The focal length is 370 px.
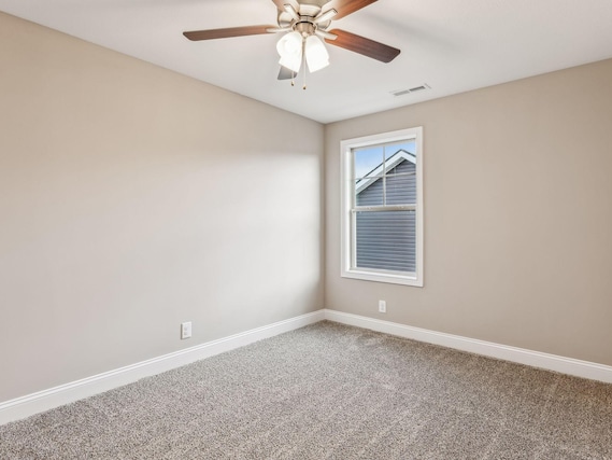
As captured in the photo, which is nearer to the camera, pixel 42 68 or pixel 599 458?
pixel 599 458

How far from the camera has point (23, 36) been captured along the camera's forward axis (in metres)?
2.33

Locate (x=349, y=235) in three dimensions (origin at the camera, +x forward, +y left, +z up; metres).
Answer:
(4.51, -0.53, -0.07)

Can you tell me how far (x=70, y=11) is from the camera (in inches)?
88.2

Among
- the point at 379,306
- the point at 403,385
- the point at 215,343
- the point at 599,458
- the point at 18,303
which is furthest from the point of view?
the point at 379,306

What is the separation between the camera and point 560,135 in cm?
299

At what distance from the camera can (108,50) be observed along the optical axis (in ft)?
8.87

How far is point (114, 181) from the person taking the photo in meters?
2.75

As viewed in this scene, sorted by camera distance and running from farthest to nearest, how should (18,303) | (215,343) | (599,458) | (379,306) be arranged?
(379,306) → (215,343) → (18,303) → (599,458)

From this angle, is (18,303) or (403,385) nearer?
(18,303)

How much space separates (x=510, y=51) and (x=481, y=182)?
1.15 m

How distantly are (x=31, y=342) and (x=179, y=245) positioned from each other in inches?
46.7

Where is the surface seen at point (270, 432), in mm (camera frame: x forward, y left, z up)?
(2146, 207, -1180)

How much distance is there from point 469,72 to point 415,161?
41.1 inches

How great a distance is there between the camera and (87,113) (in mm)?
2605

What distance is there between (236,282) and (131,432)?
1628mm

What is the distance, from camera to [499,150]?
3304 mm

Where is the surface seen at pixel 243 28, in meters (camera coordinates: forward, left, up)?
(1.95, 0.33, 1.07)

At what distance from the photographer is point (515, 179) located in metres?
3.21

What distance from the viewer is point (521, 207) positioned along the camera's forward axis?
3188mm

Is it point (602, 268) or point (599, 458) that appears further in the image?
point (602, 268)

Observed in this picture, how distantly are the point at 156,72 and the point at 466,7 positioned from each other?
2309 mm

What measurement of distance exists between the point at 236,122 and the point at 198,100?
0.43m
